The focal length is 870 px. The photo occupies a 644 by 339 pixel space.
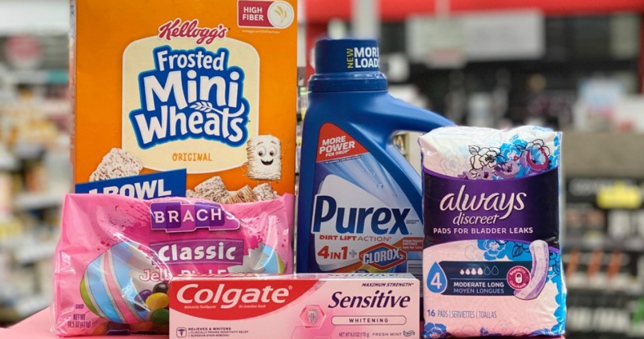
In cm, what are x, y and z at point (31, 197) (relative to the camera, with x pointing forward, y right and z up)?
(615, -207, -20)

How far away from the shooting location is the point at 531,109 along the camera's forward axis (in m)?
11.4

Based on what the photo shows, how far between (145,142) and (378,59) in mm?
328

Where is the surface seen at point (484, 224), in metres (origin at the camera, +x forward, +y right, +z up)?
(0.98, 0.18, -0.06)

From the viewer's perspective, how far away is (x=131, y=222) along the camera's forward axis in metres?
1.06

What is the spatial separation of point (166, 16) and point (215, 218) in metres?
0.28

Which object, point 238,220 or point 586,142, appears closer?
point 238,220

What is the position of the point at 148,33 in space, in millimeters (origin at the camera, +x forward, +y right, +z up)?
(1122, -226, 177)

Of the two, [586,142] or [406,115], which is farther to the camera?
[586,142]

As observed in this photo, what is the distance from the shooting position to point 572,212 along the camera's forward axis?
529cm

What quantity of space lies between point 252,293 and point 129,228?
190 mm

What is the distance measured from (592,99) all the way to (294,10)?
237 inches

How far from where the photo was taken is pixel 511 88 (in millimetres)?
11595

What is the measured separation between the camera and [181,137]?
3.71 feet

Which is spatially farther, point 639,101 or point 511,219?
point 639,101

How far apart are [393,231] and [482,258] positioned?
16cm

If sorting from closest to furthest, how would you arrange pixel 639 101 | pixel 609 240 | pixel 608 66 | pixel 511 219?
1. pixel 511 219
2. pixel 609 240
3. pixel 639 101
4. pixel 608 66

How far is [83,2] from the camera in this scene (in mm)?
1099

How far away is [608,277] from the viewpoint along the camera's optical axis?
5.24 metres

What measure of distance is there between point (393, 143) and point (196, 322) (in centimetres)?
43

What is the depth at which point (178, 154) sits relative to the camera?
1.13 m

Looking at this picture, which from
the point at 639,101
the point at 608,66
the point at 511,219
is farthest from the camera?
the point at 608,66

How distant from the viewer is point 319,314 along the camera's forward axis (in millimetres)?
979
